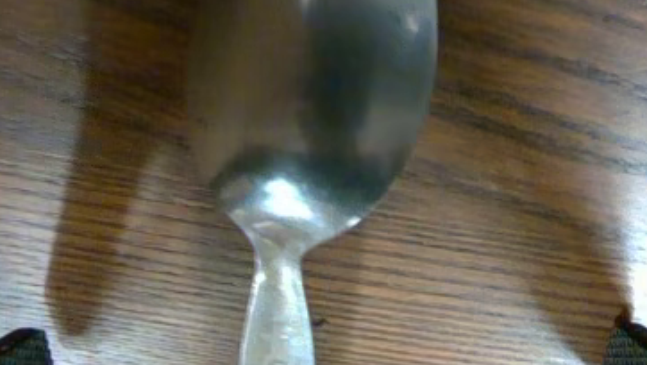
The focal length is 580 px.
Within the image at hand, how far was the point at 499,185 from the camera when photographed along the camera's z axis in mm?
83

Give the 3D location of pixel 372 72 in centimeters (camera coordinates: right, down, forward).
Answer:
(0.5, -1.2, 6.3)

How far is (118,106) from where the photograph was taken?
0.080m

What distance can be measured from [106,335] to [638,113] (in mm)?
91

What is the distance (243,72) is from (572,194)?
0.050 m

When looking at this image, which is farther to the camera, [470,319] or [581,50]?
[470,319]

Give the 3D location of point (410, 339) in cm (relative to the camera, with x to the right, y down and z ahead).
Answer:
(1.5, 2.6, 9.9)

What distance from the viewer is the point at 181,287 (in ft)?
0.315

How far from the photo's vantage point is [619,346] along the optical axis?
91 millimetres

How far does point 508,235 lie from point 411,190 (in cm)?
1.7

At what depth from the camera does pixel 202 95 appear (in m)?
0.069

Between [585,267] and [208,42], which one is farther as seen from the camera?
[585,267]

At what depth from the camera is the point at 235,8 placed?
0.211 ft

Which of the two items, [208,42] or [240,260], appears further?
[240,260]

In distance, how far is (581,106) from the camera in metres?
0.076

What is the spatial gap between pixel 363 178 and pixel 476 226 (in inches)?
1.08

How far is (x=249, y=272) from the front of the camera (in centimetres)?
9.4

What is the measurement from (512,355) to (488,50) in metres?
0.055

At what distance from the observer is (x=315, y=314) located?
0.320 feet

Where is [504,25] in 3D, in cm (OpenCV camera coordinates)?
(2.3, -2.0, 7.1)

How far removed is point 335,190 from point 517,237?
35 millimetres
